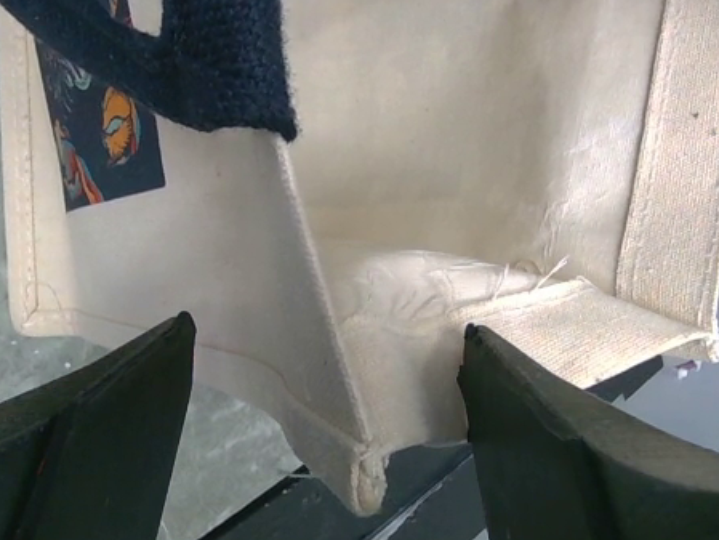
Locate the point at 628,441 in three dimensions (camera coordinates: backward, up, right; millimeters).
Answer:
(-80, -22, 34)

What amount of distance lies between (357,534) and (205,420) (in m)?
0.13

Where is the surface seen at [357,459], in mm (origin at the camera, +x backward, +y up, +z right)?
(-117, -35, 0)

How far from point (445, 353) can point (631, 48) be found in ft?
0.42

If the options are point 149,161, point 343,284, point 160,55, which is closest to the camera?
point 160,55

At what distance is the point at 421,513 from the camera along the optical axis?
16.53 inches

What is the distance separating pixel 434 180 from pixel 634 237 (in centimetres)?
9.6

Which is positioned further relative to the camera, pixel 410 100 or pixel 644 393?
pixel 644 393

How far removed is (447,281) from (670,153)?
0.09 m

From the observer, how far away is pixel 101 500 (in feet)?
0.32

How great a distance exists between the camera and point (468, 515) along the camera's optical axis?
0.44m

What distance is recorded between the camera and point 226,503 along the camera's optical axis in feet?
1.15

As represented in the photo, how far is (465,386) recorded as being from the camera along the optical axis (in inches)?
5.79

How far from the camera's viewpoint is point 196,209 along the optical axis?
0.553ft

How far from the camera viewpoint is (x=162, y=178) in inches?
6.96

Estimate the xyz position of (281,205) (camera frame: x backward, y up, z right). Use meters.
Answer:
(-0.120, 0.012, -0.015)

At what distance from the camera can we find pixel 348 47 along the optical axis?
308 millimetres

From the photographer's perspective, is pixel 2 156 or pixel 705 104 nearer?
pixel 705 104

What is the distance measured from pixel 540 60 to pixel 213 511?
282 millimetres

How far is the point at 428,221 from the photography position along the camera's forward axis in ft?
0.87

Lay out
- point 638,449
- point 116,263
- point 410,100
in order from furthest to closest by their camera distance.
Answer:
1. point 410,100
2. point 116,263
3. point 638,449

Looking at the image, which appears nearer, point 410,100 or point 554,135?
point 554,135

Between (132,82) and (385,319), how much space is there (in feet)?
0.26
